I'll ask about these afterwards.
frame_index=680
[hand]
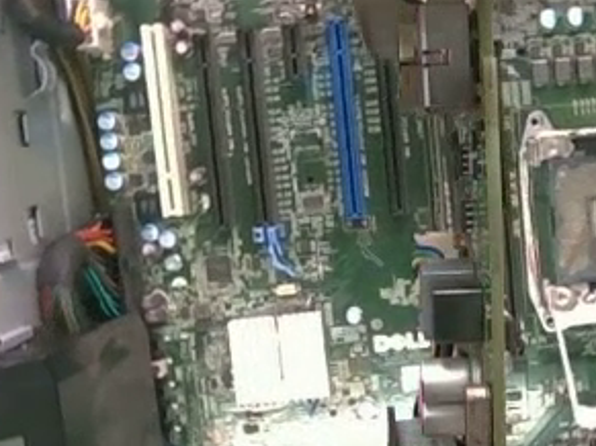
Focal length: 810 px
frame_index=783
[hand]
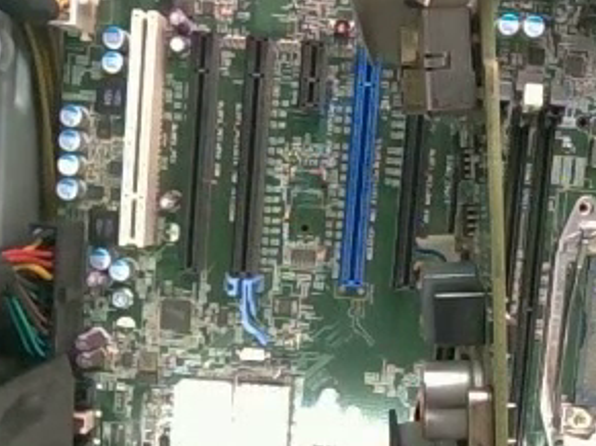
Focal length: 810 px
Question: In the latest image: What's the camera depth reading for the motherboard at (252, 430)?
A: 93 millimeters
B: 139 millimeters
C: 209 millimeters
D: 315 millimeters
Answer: D: 315 millimeters

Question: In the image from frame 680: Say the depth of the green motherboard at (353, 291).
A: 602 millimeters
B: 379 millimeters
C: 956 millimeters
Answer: B: 379 millimeters

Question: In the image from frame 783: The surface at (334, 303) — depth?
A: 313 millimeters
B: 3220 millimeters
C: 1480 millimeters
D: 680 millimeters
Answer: A: 313 millimeters

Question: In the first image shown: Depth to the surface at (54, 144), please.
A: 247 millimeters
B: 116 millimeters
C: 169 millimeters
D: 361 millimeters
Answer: D: 361 millimeters

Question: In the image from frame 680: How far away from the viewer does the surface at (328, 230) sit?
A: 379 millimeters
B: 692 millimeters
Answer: A: 379 millimeters

